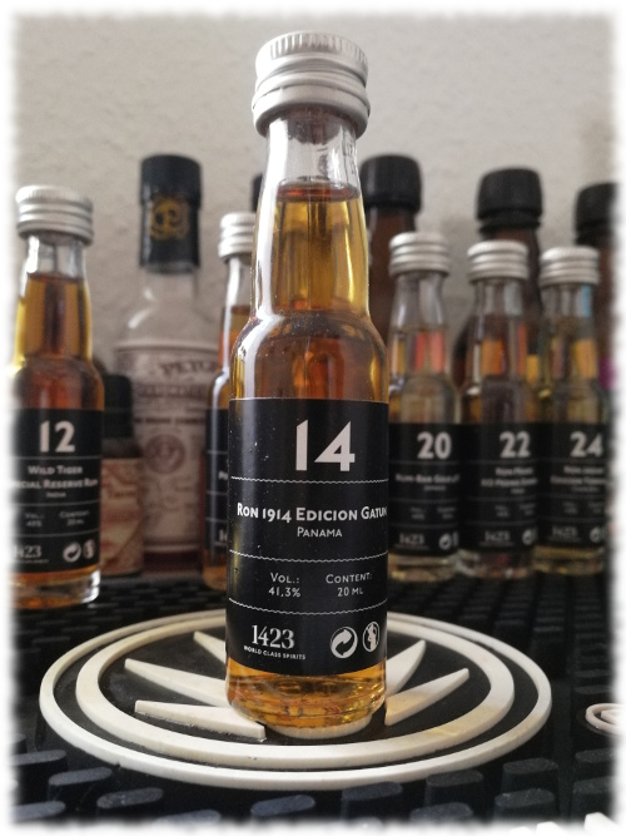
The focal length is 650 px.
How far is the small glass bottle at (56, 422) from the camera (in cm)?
16.7
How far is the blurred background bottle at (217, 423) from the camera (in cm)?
18.5
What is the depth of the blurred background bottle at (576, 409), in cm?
21.2
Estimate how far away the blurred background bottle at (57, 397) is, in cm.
16.7
